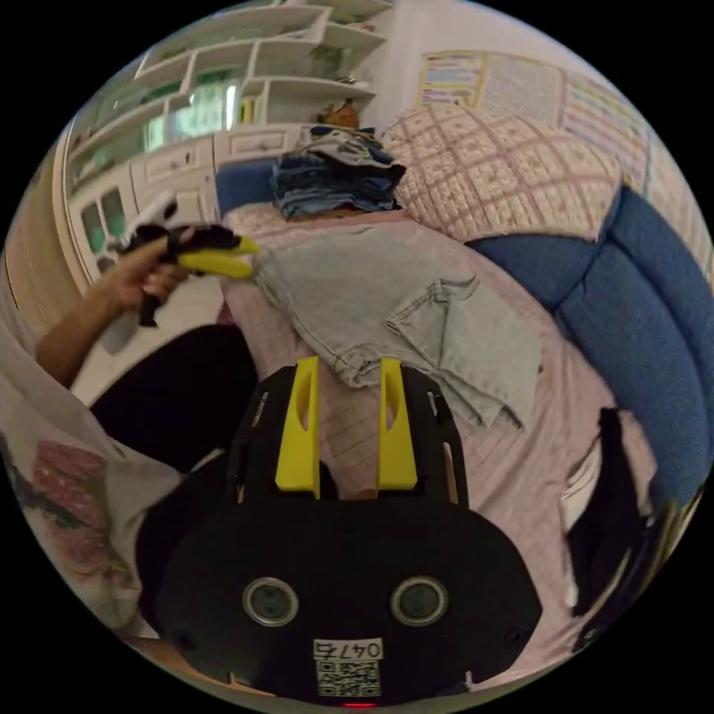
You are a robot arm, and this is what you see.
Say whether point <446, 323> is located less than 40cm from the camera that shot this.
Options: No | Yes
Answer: No
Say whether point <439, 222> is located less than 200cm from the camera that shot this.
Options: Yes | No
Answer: Yes
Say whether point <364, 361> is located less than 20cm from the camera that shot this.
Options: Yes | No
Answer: No
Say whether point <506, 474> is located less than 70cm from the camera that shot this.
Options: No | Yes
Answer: Yes
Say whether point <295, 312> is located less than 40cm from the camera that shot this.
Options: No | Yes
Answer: No
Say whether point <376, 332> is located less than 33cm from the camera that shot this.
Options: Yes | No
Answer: No
